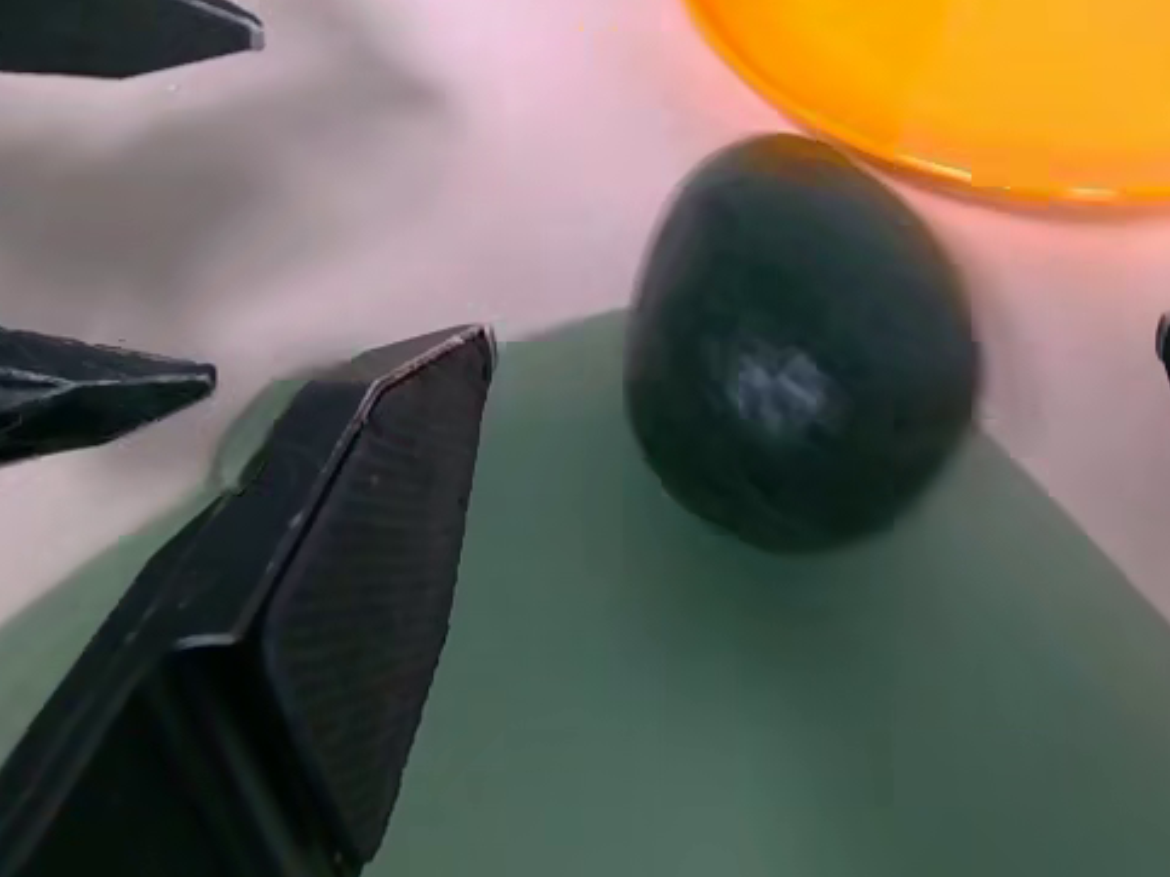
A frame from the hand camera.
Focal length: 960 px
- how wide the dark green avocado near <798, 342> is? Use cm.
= 6.0
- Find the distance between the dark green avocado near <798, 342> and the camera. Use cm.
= 13.8
